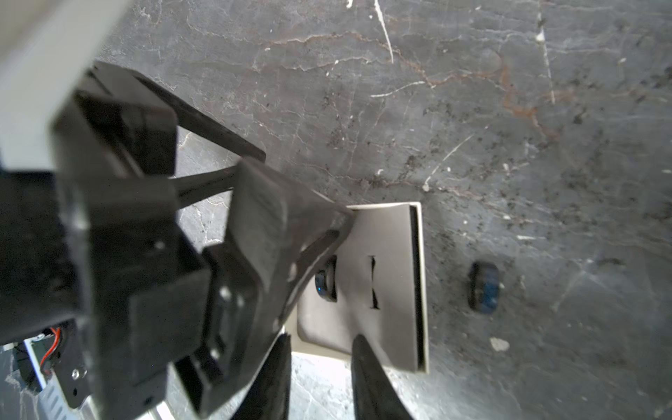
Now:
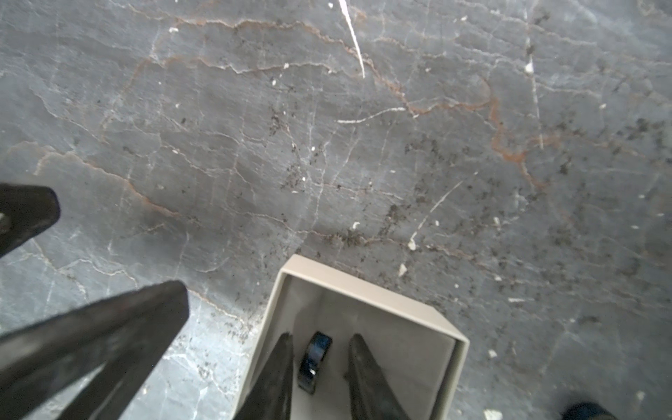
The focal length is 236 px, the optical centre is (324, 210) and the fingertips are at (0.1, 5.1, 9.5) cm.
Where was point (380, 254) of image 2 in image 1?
[398, 194]
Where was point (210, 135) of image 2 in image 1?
[283, 113]
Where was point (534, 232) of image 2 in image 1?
[545, 176]
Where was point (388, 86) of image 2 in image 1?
[411, 66]
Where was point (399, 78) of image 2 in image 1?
[420, 60]
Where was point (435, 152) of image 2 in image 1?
[449, 113]
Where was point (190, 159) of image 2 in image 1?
[269, 129]
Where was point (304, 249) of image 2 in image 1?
[339, 189]
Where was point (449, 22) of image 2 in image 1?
[465, 12]
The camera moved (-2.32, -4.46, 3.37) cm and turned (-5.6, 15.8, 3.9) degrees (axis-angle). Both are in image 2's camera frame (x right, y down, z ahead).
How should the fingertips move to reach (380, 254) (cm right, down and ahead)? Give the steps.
Same point in image 1: (398, 194)
Lens distortion: small
Corrected for the turn = (398, 194) rotated by (5.6, -15.8, -3.9) degrees = (329, 169)
Disparity in y = 169 - 254 = -85 px
Pixels from centre = 169 - 210 = -41 px
Depth = (focal length * move down - pixels from centre * move ahead) / disparity = (236 * (-4.46) - (-41) * 3.37) / (-85) = (-1052.56 - (-138.17)) / (-85) = -914.39 / (-85) = 10.8 cm
Right of the camera = (x - centre x) * depth / focal length = (380 - 324) * 10.8 / 236 = 2.6 cm
Down from the camera = (y - centre y) * depth / focal length = (254 - 210) * 10.8 / 236 = 2.0 cm
From the fingertips = (right, down, depth) - fingertips = (2.6, 2.0, 10.8) - (0.1, 5.1, 9.5) = (2.5, -3.1, 1.3) cm
Would closing now pinch that exact spot? no
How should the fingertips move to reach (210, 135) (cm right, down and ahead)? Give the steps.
Same point in image 1: (283, 113)
Lens distortion: small, but non-square pixels can throw off triangulation
Depth by eye ≈ 11.9 cm
Right of the camera ≈ -5.7 cm
Down from the camera ≈ -3.5 cm
From the fingertips = (right, down, depth) - fingertips = (-5.7, -3.5, 11.9) - (0.1, 5.1, 9.5) = (-5.8, -8.6, 2.4) cm
Would closing now pinch that exact spot? no
